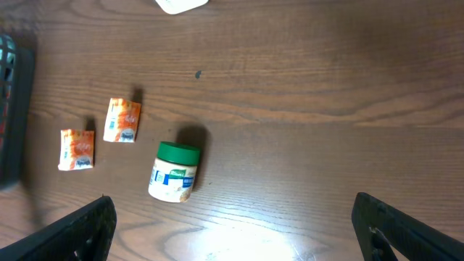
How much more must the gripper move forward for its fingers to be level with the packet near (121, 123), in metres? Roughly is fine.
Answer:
0.30 m forward.
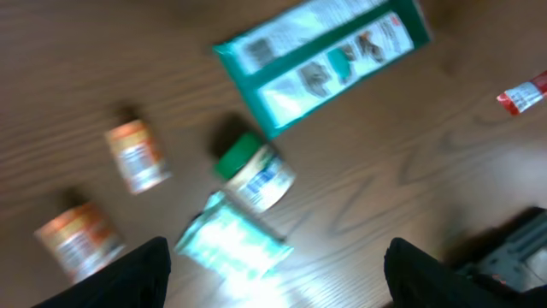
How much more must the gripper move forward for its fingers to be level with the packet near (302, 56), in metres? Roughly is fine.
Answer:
0.32 m forward.
